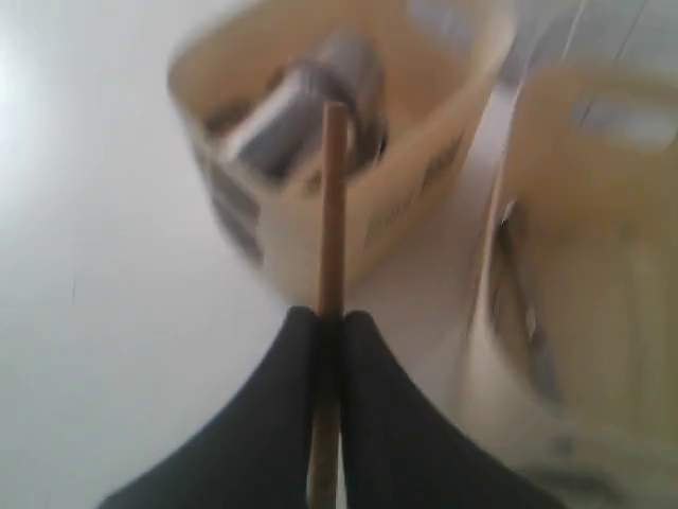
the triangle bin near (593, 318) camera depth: 456 mm
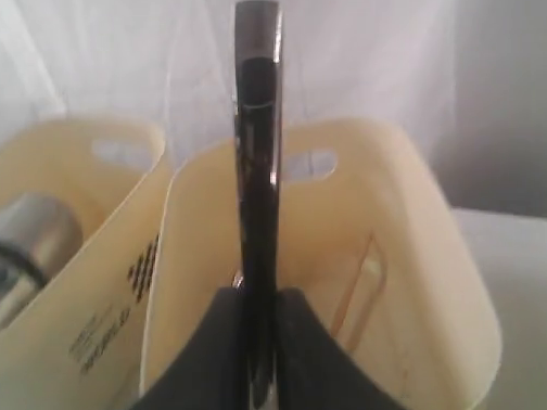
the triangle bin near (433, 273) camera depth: 367 mm
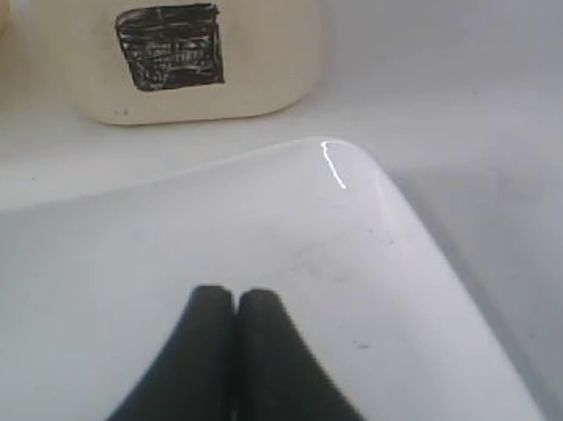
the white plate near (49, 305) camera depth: 360 mm
